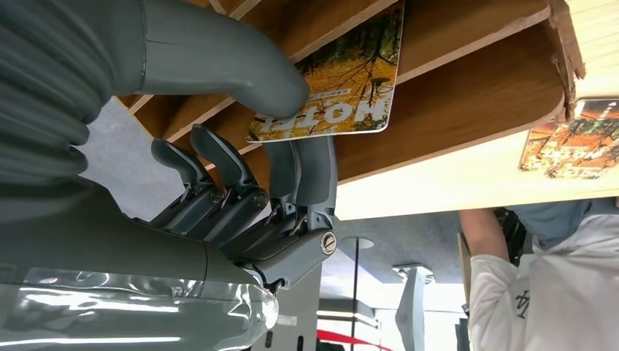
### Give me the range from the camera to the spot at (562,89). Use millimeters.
About 100 mm

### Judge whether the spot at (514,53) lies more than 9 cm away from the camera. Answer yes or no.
Yes

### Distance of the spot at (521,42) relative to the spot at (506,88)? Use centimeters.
About 2.0 cm

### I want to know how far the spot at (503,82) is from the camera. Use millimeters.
About 117 mm

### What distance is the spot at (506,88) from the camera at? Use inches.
About 4.5 in

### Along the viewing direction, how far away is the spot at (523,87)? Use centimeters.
About 11.0 cm

